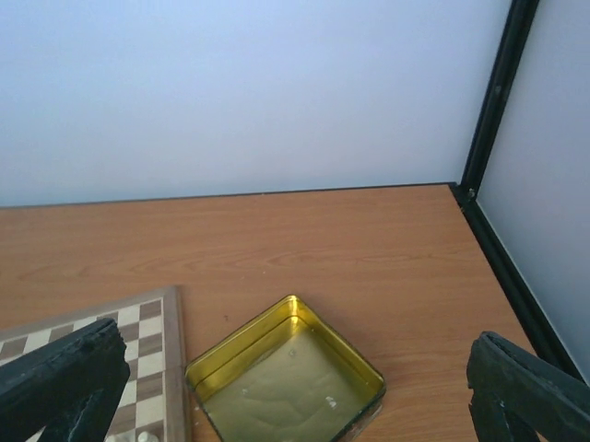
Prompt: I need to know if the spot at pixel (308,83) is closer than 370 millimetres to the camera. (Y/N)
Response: N

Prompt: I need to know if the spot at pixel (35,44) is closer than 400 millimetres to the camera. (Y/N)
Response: N

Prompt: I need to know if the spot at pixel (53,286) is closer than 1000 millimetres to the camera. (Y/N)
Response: Y

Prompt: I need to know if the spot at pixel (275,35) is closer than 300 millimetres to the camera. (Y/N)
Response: N

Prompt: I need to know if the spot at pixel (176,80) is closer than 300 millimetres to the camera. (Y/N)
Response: N

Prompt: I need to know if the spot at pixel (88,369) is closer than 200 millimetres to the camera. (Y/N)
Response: Y

